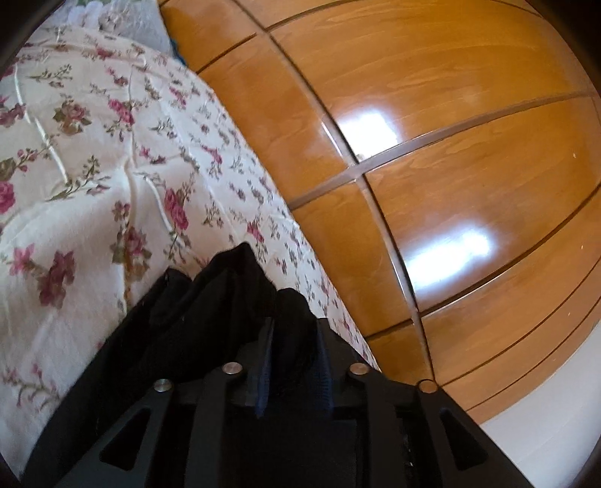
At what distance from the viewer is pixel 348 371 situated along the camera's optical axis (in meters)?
0.075

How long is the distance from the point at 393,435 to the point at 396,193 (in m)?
0.452

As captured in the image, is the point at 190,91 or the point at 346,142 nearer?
the point at 190,91

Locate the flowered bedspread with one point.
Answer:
[94, 158]

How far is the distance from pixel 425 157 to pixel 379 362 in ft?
1.783

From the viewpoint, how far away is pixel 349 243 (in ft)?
1.541

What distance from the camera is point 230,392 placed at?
0.066 meters

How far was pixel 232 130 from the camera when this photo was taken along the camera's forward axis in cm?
30.8

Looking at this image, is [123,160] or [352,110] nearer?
[123,160]

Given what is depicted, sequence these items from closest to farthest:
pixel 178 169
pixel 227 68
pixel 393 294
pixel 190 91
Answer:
pixel 178 169 < pixel 190 91 < pixel 227 68 < pixel 393 294

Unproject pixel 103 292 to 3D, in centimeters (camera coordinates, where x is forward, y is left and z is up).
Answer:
(6.7, 7.5, -1.2)

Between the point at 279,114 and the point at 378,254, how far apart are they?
349 mm

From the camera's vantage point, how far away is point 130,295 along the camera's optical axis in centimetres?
8.1

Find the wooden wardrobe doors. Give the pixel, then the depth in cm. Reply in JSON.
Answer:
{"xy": [450, 131], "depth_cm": 34.8}

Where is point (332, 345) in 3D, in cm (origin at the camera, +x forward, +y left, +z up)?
(9.4, -1.6, -3.5)

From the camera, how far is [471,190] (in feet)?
1.276

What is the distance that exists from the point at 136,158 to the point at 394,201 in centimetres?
44.0

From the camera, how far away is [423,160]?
0.385 m

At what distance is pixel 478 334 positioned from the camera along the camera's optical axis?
0.532 m
